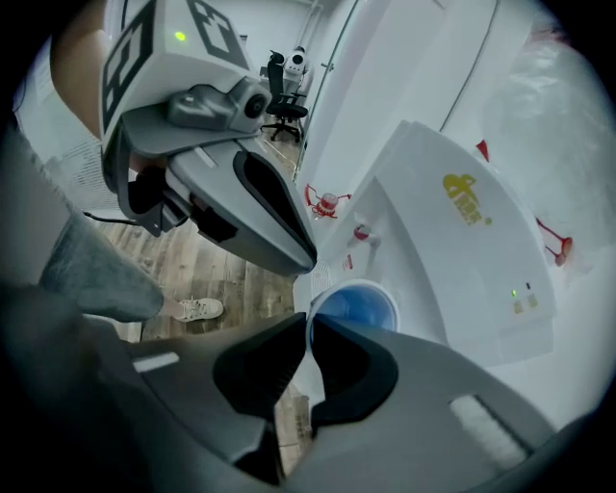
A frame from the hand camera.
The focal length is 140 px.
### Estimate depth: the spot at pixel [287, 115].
approx. 1559 mm

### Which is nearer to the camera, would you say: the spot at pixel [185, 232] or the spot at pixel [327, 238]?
the spot at pixel [327, 238]

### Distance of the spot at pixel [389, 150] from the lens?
approx. 168 mm

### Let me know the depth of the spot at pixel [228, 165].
approx. 64 mm

